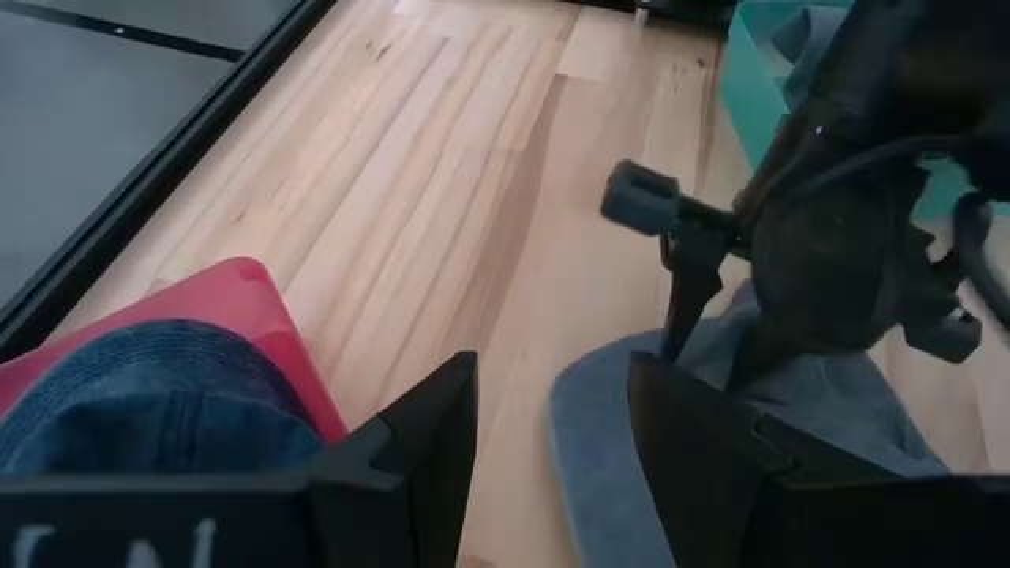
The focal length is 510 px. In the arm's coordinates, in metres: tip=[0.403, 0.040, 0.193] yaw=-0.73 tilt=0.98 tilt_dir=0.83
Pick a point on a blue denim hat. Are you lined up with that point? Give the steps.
Blue denim hat: at (166, 401)
Where the gripper would land if lowered vertically: (527, 543)
Gap right in the image: about -0.141 m
Gap up in the image: about 0.031 m
Image right, in the arm's axes = (cos(yaw), sin(yaw)) = (cos(-0.73), sin(-0.73)) = (0.745, -0.667)
Image up, in the arm's axes = (-sin(yaw), cos(yaw)) = (0.667, 0.745)
Move = gap right * image right + gap up * image up = -0.141 * (0.745, -0.667) + 0.031 * (0.667, 0.745) = (-0.084, 0.117) m
Goal = tip + move = (0.403, 0.040) + (-0.084, 0.117) = (0.319, 0.157) m
Length of the move = sqrt((-0.084)^2 + 0.117^2) = 0.144 m
Lined up (within 0.02 m)? 0.144 >= 0.02, so no
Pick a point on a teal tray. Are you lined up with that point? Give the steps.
Teal tray: at (755, 70)
Where the gripper would land if lowered vertically: (527, 543)
Gap right in the image: about 0.181 m
Gap up in the image: about 0.316 m
Image right, in the arm's axes = (cos(yaw), sin(yaw)) = (cos(-0.73), sin(-0.73)) = (0.745, -0.667)
Image up, in the arm's axes = (-sin(yaw), cos(yaw)) = (0.667, 0.745)
Move = gap right * image right + gap up * image up = 0.181 * (0.745, -0.667) + 0.316 * (0.667, 0.745) = (0.346, 0.115) m
Goal = tip + move = (0.403, 0.040) + (0.346, 0.115) = (0.749, 0.155) m
Length of the move = sqrt(0.346^2 + 0.115^2) = 0.365 m
Lined up (within 0.02 m)? 0.365 >= 0.02, so no
